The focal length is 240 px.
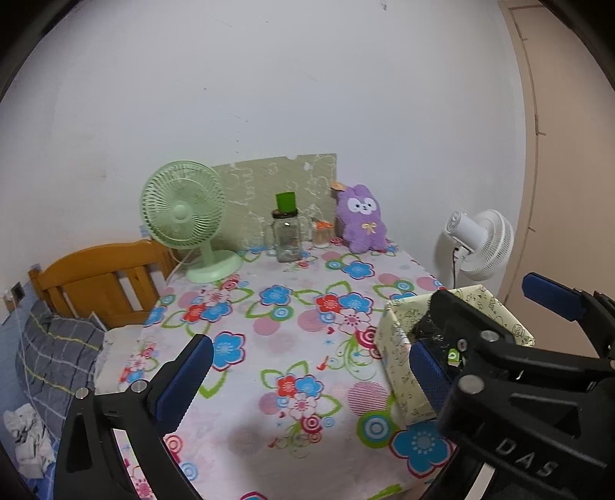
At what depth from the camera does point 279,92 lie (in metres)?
0.55

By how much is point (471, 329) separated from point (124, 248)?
0.90 meters

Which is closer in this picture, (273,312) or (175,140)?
(273,312)

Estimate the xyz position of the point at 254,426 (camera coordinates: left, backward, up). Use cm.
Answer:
(7.4, -25.7, -20.9)

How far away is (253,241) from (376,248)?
39.1 centimetres

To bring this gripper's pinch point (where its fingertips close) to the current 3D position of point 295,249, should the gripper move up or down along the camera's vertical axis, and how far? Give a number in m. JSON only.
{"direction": "up", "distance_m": 0.089}

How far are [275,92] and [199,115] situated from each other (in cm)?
23.5

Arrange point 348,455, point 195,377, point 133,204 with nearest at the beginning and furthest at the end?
point 195,377, point 348,455, point 133,204

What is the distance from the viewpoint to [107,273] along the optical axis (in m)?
0.65

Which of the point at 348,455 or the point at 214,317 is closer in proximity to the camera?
the point at 348,455

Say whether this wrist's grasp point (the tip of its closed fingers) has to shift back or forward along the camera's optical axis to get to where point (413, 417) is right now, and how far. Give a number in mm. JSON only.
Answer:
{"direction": "forward", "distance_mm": 91}

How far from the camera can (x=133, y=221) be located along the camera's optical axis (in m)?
0.63

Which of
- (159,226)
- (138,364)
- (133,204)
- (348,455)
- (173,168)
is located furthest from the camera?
(133,204)

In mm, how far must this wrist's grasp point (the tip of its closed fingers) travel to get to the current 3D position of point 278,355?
268

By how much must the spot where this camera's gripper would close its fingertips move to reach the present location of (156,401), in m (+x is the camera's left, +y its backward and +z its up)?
(0.053, 0.071, -0.011)

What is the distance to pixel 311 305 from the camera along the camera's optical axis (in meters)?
0.48

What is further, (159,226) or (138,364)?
(159,226)

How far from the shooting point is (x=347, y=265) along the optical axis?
62.0 cm

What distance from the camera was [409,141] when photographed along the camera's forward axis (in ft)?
2.25

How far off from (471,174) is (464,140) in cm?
15.0

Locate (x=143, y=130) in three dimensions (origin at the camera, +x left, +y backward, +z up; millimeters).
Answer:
(518, -502, 431)

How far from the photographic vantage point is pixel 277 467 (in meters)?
0.20

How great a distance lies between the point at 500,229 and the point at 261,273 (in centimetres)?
81.1

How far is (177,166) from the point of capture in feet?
1.36

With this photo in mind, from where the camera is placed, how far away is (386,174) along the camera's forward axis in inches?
28.87

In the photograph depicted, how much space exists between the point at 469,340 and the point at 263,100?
73.7 cm

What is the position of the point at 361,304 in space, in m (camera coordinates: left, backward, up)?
(-0.107, -0.475, -0.072)
